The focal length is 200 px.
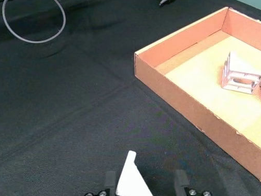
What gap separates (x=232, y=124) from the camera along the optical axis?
0.777 feet

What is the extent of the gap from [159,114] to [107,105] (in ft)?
0.218

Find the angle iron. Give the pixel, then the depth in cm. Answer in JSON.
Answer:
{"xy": [136, 187], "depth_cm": 15.9}

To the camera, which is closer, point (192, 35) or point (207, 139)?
point (207, 139)

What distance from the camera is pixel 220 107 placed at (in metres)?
0.254

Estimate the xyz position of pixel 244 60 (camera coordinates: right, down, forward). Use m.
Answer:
(0.175, -0.058, 0.314)

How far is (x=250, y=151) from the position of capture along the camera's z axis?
0.613 ft

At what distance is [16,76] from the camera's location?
0.298m

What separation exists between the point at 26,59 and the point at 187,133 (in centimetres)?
26.6

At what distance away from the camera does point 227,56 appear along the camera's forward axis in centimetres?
32.1

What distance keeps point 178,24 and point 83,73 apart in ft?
0.684

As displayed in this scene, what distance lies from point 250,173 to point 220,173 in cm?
3.0

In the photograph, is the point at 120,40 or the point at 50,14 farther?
the point at 50,14

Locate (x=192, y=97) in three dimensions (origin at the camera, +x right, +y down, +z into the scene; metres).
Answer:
(0.066, 0.000, 0.217)

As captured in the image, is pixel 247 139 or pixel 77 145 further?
pixel 77 145

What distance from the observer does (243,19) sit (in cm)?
33.1

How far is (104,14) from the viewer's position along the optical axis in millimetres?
411

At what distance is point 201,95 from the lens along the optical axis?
267 mm
